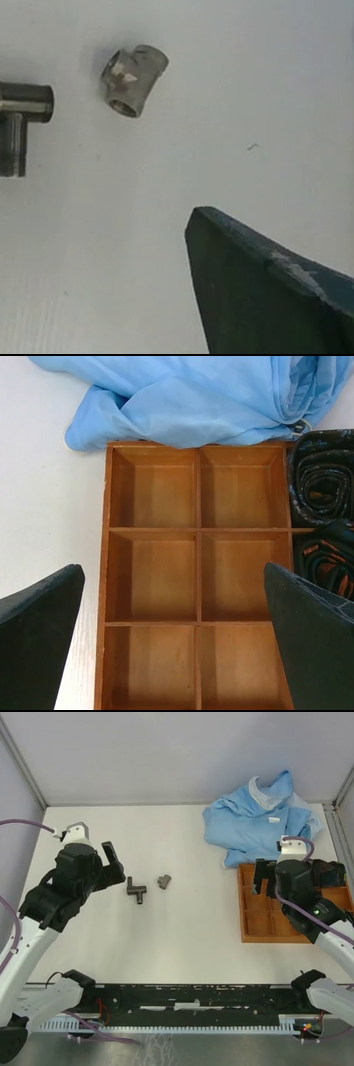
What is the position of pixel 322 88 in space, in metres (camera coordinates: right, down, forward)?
(0.110, -0.070, 0.518)

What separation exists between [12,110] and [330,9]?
0.287 metres

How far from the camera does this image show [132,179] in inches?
17.18

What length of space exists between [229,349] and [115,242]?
303mm

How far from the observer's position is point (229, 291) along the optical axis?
127 millimetres

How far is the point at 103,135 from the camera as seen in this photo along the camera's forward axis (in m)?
0.428

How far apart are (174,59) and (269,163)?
0.107 metres

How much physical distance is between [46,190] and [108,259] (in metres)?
0.065

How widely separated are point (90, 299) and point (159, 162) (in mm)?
109

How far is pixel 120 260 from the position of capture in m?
0.428

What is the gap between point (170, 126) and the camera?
1.487 ft

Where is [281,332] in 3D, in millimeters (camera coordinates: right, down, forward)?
(16, 25, 105)

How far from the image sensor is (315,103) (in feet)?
1.686

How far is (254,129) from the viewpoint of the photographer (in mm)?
486

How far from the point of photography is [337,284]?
10.3 cm

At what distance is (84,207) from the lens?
1.372 feet

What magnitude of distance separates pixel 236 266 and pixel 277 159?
37.7 centimetres

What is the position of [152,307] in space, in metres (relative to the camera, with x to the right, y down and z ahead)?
(-0.019, 0.091, 0.437)
